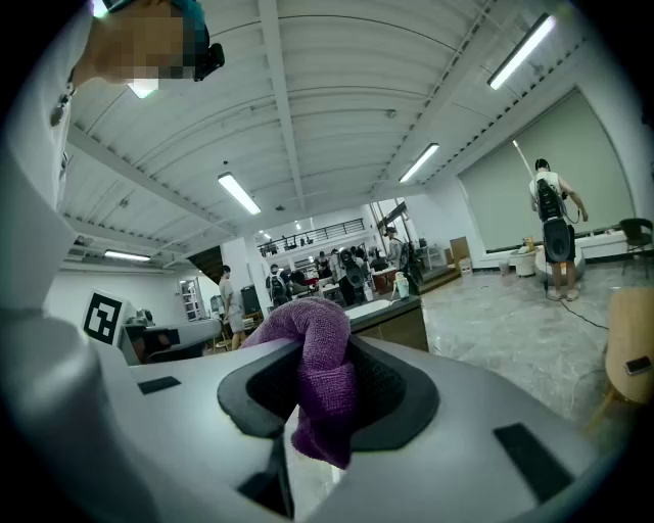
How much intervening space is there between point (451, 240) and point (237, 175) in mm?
5247

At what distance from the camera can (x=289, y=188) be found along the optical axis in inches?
109.59

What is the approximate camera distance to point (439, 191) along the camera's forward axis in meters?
3.611

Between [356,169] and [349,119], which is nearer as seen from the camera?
[349,119]

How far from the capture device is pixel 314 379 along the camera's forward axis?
76 mm

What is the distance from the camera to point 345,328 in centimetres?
9.7

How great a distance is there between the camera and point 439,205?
378.1 centimetres

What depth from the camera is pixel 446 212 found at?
3.656 metres

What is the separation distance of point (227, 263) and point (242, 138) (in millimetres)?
3244

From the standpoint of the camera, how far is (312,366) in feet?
0.262

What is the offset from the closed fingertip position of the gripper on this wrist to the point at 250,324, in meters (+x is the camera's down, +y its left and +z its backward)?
(1.515, 1.879, -3.298)

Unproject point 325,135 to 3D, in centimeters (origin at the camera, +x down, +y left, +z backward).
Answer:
(-168.4, 3.2, -174.3)

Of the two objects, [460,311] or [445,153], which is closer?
[460,311]

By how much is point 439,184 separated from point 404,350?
202.75 inches

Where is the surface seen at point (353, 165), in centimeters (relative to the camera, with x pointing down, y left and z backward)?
(-176.9, -47.1, -260.7)

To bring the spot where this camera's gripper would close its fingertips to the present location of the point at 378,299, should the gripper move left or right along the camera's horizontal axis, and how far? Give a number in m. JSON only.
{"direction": "right", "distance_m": 0.515}

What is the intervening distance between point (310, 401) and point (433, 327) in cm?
243.0

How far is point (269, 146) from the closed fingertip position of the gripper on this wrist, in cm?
229.2

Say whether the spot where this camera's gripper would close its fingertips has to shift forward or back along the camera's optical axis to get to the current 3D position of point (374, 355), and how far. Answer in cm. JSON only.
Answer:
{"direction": "back", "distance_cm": 3.6}

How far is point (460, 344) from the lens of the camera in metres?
1.234

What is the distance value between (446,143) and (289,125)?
3.066 meters

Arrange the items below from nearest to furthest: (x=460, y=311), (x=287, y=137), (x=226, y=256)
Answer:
(x=287, y=137) → (x=460, y=311) → (x=226, y=256)

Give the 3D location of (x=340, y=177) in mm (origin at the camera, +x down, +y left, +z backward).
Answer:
(-1690, -263, -2903)

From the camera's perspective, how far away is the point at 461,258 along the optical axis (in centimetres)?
346.0

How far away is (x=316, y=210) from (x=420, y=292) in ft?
10.538

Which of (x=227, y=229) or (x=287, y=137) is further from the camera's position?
(x=227, y=229)

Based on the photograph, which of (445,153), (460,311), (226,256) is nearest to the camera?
(460,311)
